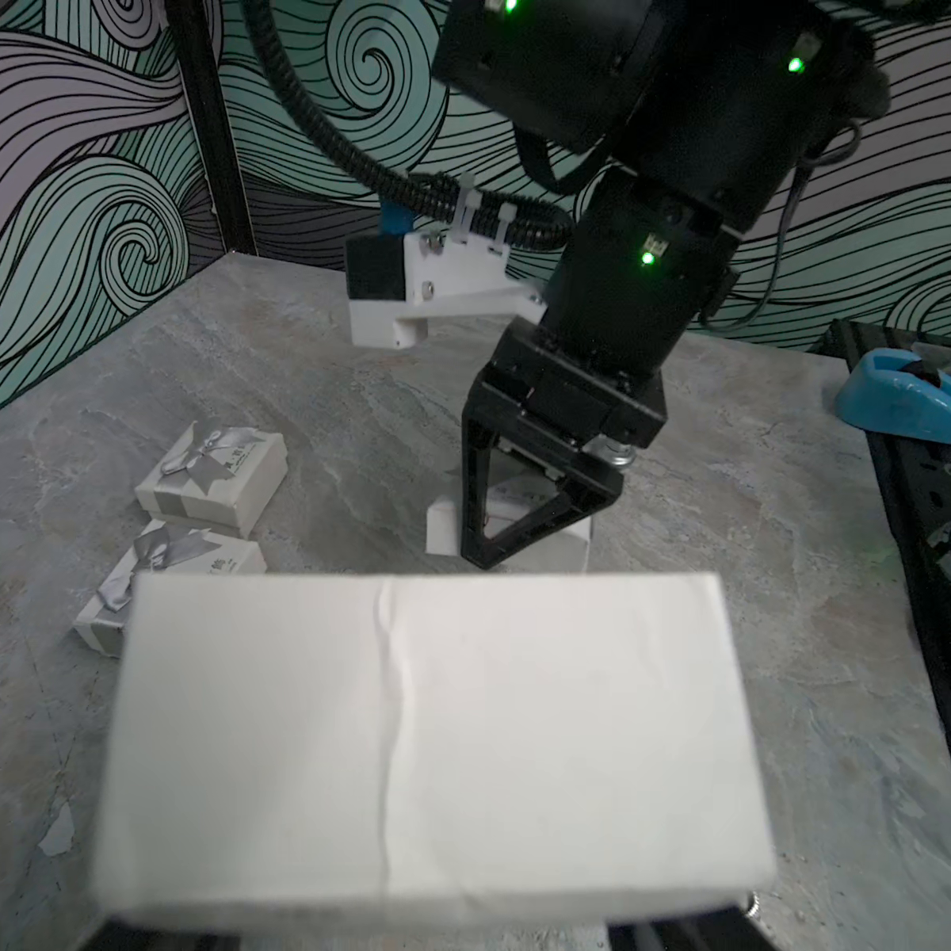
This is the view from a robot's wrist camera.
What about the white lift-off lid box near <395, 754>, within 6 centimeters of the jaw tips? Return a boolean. true
